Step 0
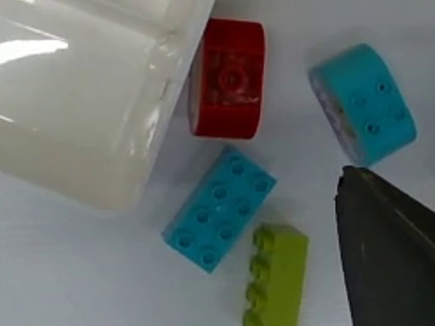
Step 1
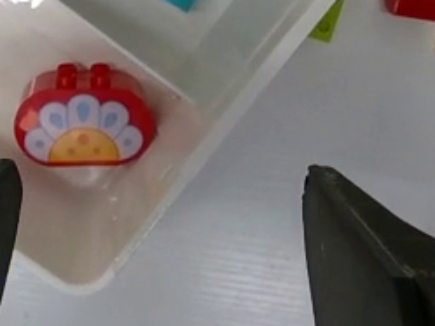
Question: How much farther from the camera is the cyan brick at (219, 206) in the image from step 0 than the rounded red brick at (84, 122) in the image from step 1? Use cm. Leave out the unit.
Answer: 6

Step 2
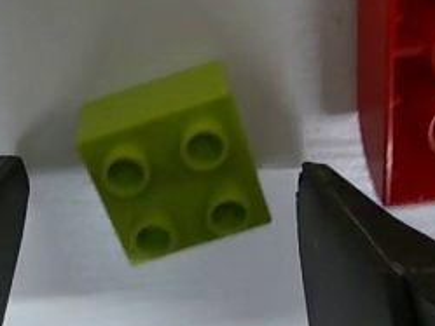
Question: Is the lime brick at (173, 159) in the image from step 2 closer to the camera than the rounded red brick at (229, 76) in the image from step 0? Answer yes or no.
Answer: yes

